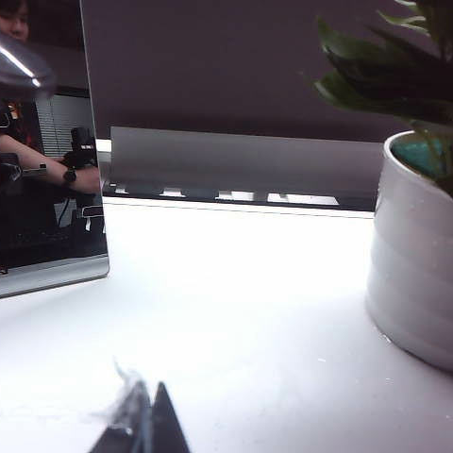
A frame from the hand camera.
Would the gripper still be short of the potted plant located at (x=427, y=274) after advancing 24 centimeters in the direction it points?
No.

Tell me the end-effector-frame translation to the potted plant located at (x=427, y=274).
It's 15.8 centimeters right, 7.8 centimeters down and 16.1 centimeters forward.

